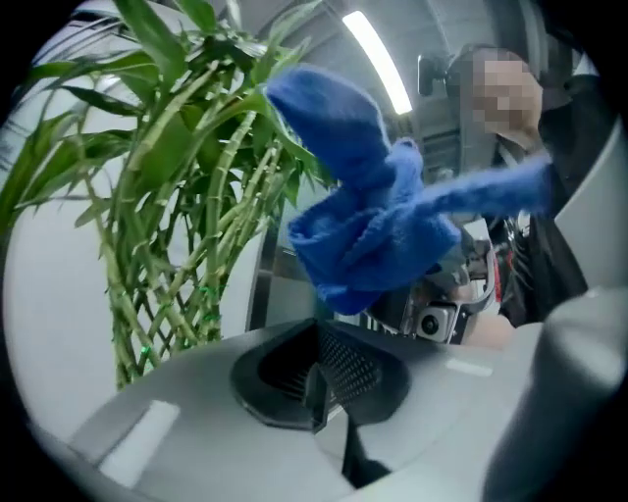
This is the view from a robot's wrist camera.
Q: I need to know which is nearer the camera, pixel (323,310) or pixel (225,297).
A: pixel (225,297)
Q: Pixel (323,310) and pixel (225,297): distance?
A: about 28.5 in
